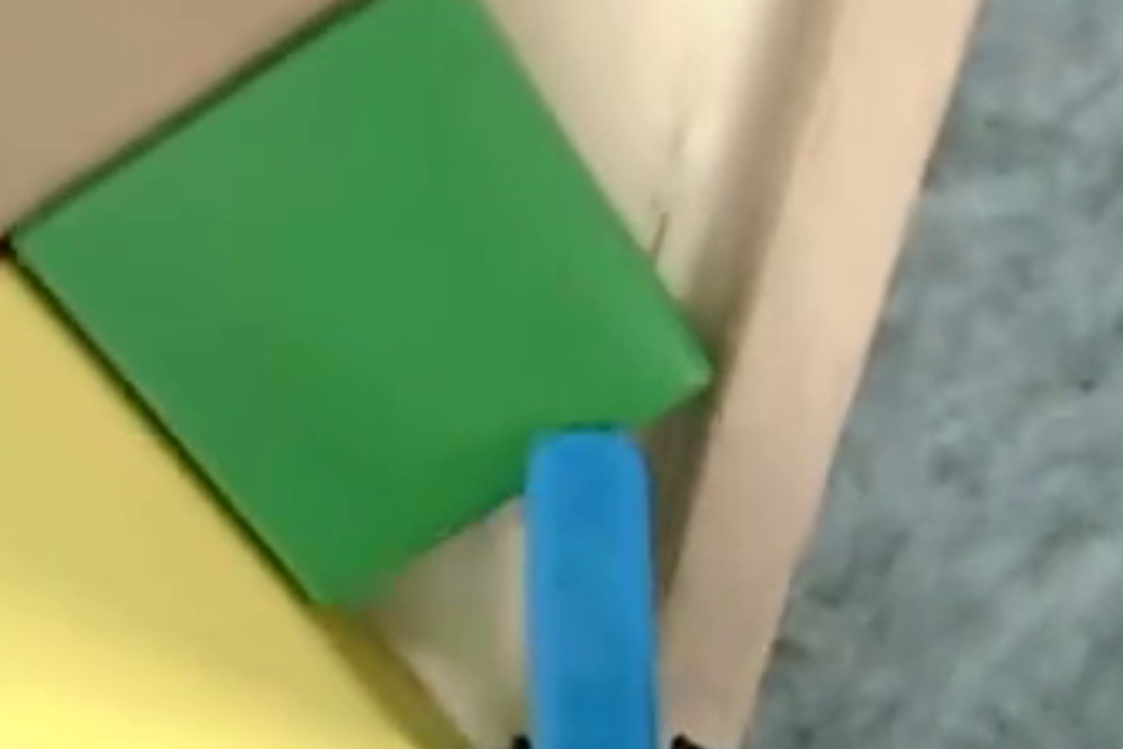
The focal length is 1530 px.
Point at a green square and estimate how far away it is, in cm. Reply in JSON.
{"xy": [362, 274], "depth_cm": 9.6}
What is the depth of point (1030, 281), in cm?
10.8
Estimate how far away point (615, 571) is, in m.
0.104
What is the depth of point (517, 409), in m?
0.103
